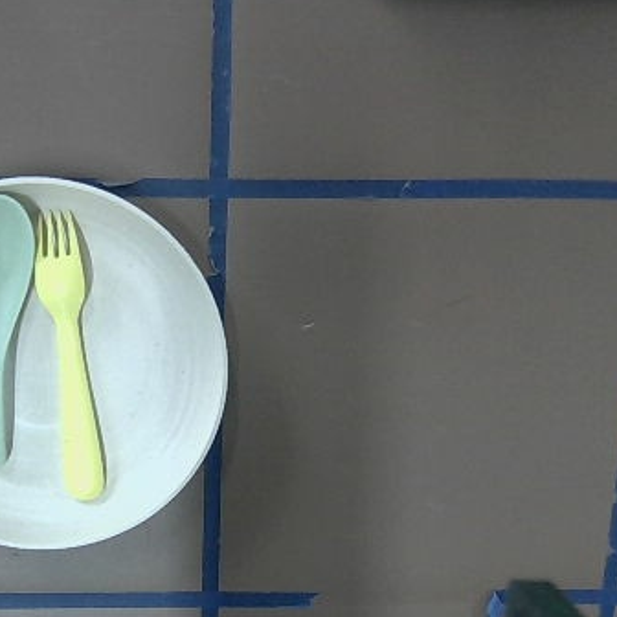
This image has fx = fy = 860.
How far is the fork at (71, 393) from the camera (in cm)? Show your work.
True span ~ 15.5 cm
Edge pixels: (53, 214), (82, 501)
Span in the image = sqrt((82 - 53)**2 + (501 - 214)**2) = 288 px
Depth = focal length * true span / span in the image = 860 * 15.5 / 288 = 46.3 cm
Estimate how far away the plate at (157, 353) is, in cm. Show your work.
True span ~ 19.6 cm
Edge pixels: (37, 179), (37, 548)
Span in the image = 548 - 179 = 369 px
Depth = focal length * true span / span in the image = 860 * 19.6 / 369 = 45.7 cm
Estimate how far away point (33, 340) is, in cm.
47.0
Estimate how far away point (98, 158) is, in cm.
45.0
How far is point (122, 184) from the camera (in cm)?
45.4
